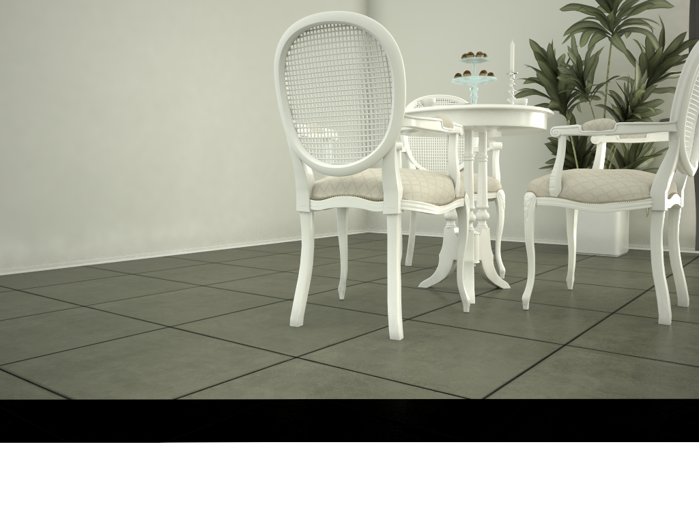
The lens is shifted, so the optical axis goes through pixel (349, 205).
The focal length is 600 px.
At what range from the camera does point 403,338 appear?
2.00 meters

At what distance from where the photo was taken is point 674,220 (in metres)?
2.48

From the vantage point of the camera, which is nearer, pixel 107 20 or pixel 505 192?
pixel 107 20

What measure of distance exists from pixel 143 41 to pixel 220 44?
2.21ft

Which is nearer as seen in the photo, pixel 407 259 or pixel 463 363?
pixel 463 363

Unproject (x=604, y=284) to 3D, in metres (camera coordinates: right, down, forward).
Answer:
(1.28, 0.40, 3.02)

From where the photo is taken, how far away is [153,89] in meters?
4.11

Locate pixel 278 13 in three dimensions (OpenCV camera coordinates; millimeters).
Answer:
(-591, -1606, 5046)

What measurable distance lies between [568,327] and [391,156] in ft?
2.93

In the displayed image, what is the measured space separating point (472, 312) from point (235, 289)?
3.78 ft

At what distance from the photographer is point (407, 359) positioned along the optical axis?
176cm

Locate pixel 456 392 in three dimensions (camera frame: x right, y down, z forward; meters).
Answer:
(0.26, 0.46, 1.49)

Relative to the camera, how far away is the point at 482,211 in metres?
2.82

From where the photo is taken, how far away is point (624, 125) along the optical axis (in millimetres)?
2185

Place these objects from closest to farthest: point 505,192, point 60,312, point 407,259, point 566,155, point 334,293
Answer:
point 60,312 → point 334,293 → point 407,259 → point 566,155 → point 505,192

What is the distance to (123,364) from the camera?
1721 mm

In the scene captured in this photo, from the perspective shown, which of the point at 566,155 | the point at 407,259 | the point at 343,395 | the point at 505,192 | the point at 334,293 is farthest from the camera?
the point at 505,192

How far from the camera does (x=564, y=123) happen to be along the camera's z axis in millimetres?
4887

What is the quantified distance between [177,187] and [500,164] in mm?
2710

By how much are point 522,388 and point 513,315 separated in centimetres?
84

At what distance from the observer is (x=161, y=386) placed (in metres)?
1.53

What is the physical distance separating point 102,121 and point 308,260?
230cm

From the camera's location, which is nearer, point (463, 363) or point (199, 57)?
point (463, 363)
